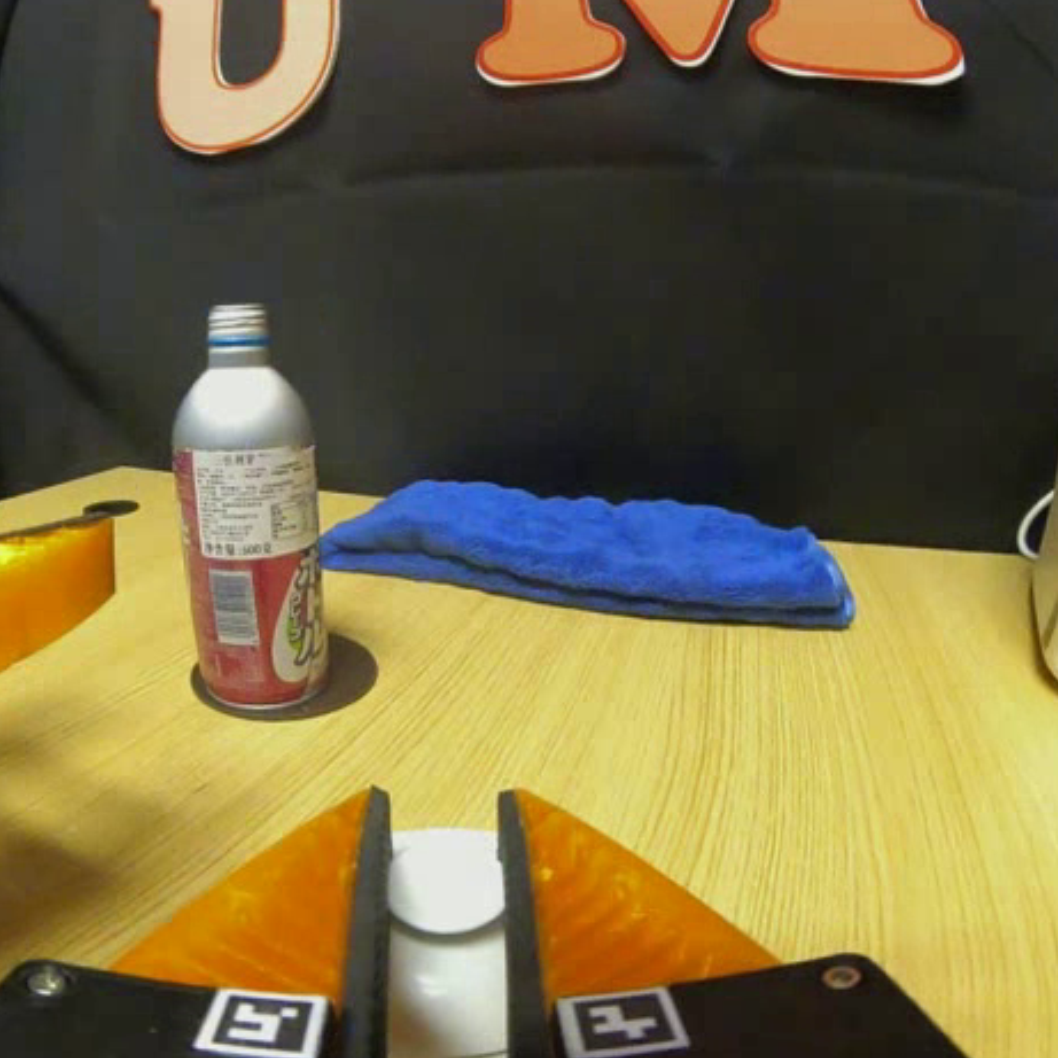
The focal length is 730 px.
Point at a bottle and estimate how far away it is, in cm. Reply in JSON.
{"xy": [251, 522], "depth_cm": 30.5}
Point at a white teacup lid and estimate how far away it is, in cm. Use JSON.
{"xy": [446, 921], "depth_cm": 10.2}
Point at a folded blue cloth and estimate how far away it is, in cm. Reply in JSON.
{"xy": [590, 549], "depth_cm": 48.8}
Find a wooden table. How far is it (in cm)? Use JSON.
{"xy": [797, 786], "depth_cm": 25.6}
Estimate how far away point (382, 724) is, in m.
0.326
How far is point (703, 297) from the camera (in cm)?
51.1
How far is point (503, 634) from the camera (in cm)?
42.5
